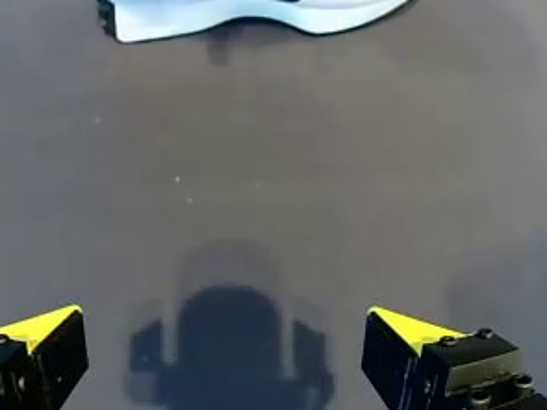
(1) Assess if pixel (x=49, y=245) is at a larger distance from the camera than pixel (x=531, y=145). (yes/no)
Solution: No.
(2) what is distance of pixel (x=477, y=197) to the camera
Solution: Roughly 28.2 centimeters.
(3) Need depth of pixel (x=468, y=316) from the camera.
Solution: Roughly 26.4 centimeters.
